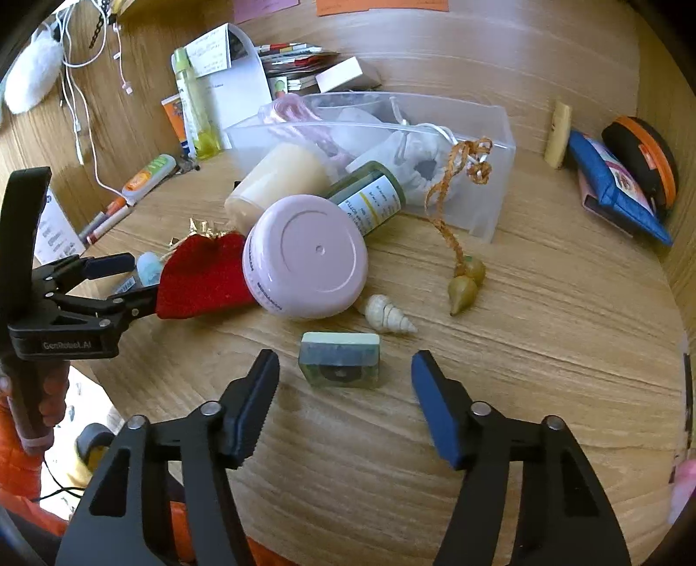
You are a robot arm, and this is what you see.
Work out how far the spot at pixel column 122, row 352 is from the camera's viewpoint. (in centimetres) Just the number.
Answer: 14.3
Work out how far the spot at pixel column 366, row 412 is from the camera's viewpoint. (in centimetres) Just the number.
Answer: 11.3
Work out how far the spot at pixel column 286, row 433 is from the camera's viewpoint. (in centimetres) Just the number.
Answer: 10.9
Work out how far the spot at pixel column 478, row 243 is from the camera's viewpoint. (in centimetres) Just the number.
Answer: 17.8
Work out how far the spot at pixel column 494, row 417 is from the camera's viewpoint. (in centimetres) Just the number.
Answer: 6.7
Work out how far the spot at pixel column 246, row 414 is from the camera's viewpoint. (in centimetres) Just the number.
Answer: 7.3
